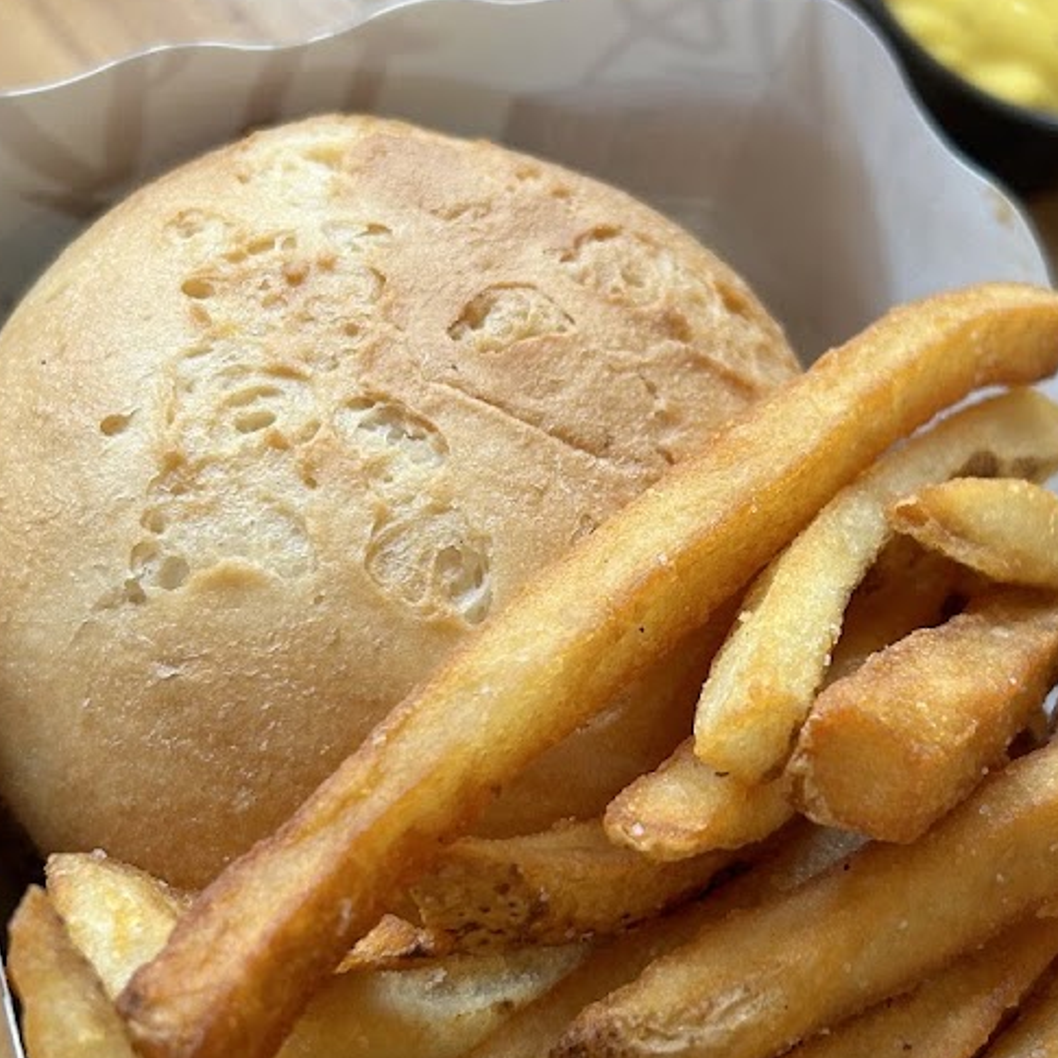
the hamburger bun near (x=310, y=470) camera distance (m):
0.330
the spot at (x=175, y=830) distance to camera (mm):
326
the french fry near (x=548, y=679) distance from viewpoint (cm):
29.4
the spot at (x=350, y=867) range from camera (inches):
11.1
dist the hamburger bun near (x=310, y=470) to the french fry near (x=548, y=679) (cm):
5.1
